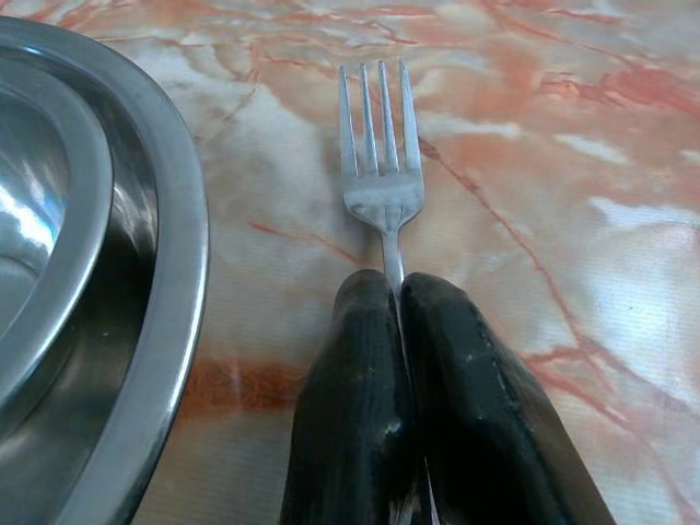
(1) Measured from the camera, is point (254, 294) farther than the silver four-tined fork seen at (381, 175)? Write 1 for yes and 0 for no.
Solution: 0
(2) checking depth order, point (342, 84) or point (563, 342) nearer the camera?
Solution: Point (563, 342).
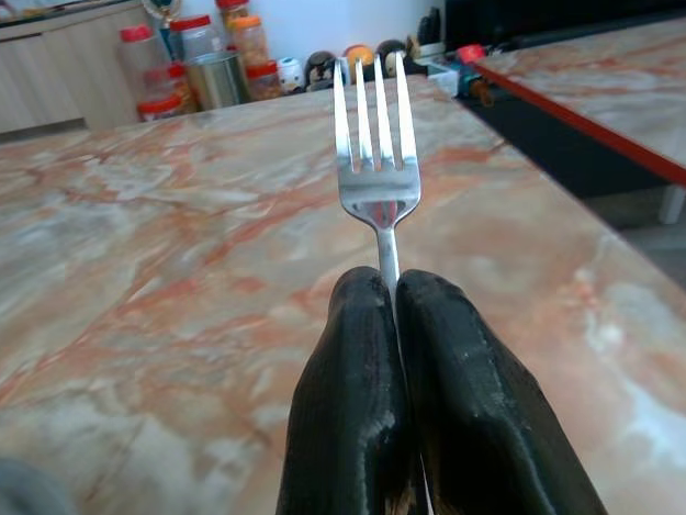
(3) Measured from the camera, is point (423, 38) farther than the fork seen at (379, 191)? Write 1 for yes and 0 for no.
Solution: 1
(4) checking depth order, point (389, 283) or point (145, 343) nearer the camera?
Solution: Point (389, 283).
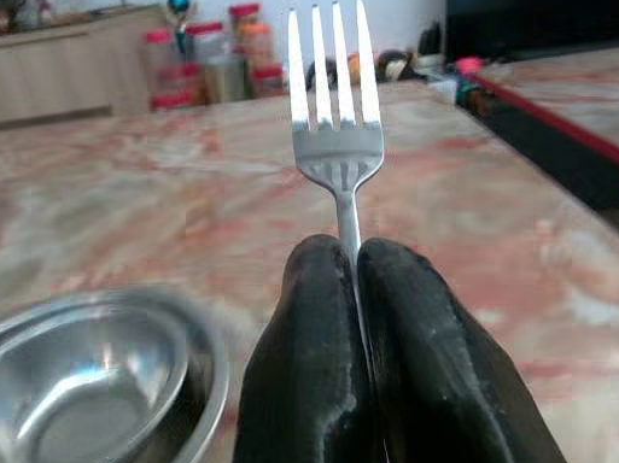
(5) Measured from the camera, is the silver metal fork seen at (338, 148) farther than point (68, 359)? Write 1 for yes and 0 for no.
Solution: 0
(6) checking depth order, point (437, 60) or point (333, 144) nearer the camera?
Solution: Point (333, 144).
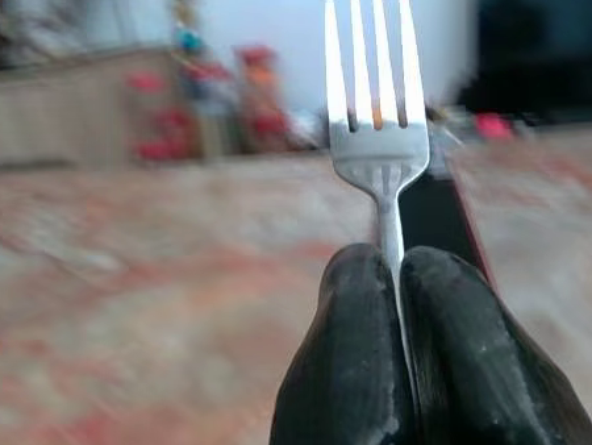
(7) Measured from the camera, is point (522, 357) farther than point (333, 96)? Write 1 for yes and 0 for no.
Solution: 0
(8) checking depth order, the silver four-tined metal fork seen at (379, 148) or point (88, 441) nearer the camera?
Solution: The silver four-tined metal fork seen at (379, 148).
